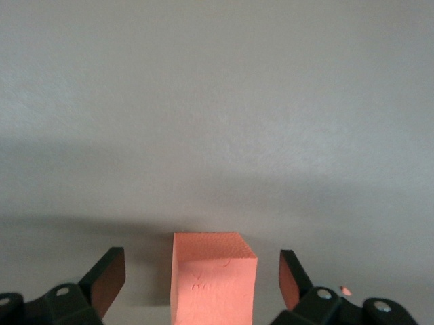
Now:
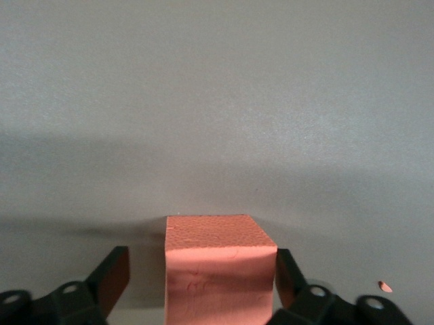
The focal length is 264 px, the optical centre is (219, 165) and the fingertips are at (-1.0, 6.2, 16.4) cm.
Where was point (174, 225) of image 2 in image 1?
[180, 240]
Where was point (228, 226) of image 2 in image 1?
[222, 241]
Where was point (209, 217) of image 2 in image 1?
[207, 233]
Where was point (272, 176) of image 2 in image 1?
[262, 189]
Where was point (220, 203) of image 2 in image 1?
[213, 219]
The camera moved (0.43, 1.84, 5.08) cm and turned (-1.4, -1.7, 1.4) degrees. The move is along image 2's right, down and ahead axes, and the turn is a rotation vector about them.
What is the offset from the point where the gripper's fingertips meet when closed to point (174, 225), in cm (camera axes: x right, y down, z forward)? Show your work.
Same point in image 1: (180, 240)
Lens distortion: small
With the camera's turn undone = (180, 240) rotated by (1.4, 1.7, -1.4) degrees = (190, 234)
Parallax in x = 190 - 174 = 16 px
Pixels from centre = 190 - 219 = -29 px
Depth = (focal length * move right - pixels from centre * move ahead) / parallax = (264 * 0.43 - (-29) * 5.08) / 16 = (113.52 - (-147.32)) / 16 = 260.84 / 16 = 16.3 cm
Right of the camera = (x - centre x) * depth / focal length = (174 - 219) * 16.3 / 264 = -2.8 cm
Down from the camera = (y - centre y) * depth / focal length = (225 - 165) * 16.3 / 264 = 3.7 cm
From the fingertips = (right, down, depth) - fingertips = (-2.8, 3.7, 16.3) - (-1.0, 6.2, 16.4) = (-1.8, -2.5, -0.1) cm
Would the fingertips close on that exact spot? no
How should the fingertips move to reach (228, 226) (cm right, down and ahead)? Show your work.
Same point in image 1: (222, 241)
Lens distortion: small
With the camera's turn undone = (222, 241) rotated by (1.4, 1.7, -1.4) degrees = (232, 234)
Parallax in y = 234 - 226 = 8 px, too small to triangulate
Estimated depth ~ 16.4 cm
Right of the camera = (x - centre x) * depth / focal length = (228 - 219) * 16.4 / 264 = 0.6 cm
Down from the camera = (y - centre y) * depth / focal length = (226 - 165) * 16.4 / 264 = 3.8 cm
From the fingertips = (right, down, depth) - fingertips = (0.6, 3.8, 16.4) - (-1.0, 6.2, 16.4) = (1.6, -2.4, 0.0) cm
Would the fingertips close on that exact spot? no
